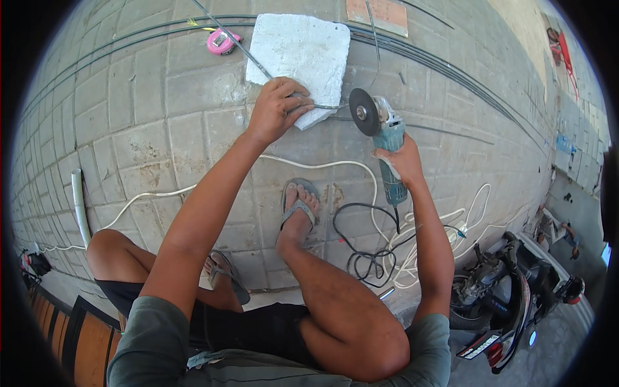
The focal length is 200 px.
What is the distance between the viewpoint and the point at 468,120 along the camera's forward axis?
1.941 feet

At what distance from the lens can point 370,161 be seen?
560 millimetres

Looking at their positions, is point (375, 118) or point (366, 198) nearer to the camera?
point (375, 118)

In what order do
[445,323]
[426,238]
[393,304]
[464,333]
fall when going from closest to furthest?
[445,323]
[426,238]
[464,333]
[393,304]

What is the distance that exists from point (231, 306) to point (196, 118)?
1.720 ft

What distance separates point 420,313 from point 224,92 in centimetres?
62.1

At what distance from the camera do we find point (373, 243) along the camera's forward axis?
0.725m

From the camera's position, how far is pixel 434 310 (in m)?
0.277

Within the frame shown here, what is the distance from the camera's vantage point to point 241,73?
0.373 metres

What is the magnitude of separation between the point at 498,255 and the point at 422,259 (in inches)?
63.43

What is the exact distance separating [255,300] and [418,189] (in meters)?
0.711

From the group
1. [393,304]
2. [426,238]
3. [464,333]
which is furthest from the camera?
[393,304]

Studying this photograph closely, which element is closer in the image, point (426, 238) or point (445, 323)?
point (445, 323)

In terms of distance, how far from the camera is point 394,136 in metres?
0.356

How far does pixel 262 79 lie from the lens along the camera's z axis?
0.332 metres

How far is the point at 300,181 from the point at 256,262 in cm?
32.6

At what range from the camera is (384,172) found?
41.0 cm

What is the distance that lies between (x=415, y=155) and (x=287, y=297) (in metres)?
0.724

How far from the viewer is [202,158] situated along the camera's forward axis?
43.6 centimetres

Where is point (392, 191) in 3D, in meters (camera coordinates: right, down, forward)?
(0.177, -0.011, 0.429)

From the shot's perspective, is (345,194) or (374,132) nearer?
(374,132)

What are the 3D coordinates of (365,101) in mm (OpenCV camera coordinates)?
(93, -173, 325)

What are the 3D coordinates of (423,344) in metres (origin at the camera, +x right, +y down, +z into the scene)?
(0.165, 0.223, 0.205)
